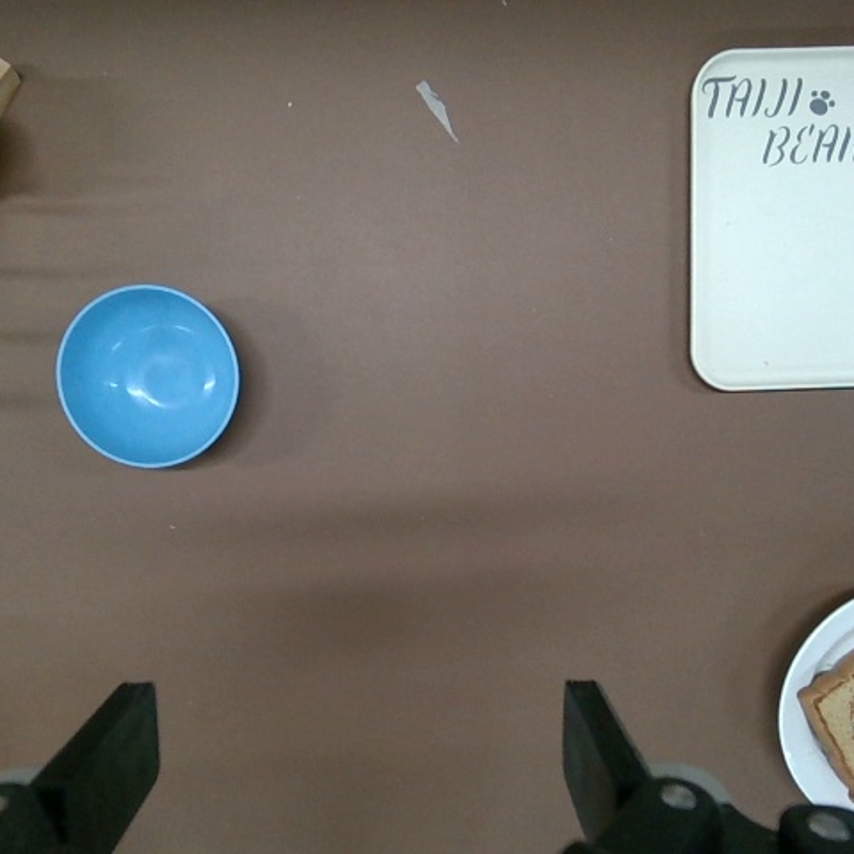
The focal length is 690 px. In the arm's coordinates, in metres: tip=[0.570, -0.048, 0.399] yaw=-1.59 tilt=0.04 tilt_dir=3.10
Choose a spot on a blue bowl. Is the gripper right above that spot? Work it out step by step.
Blue bowl: pixel (145, 363)
Spot straight below the gripper: (394, 448)
Offset right in the image ≈ -0.194 m
Offset up in the image ≈ 0.074 m
Image right, in the arm's axes = (cos(yaw), sin(yaw)) = (cos(-1.59), sin(-1.59)) = (-0.019, -1.000)
Image up, in the arm's axes = (-sin(yaw), cos(yaw)) = (1.000, -0.019)
Move = offset right * image right + offset up * image up = -0.194 * (-0.019, -1.000) + 0.074 * (1.000, -0.019) = (0.078, 0.193) m
Goal = tip + move = (0.570, -0.048) + (0.078, 0.193) = (0.648, 0.145) m
Distance to move = sqrt(0.078^2 + 0.193^2) = 0.208 m
Lined up (within 0.02 m)? 0.208 >= 0.02, so no
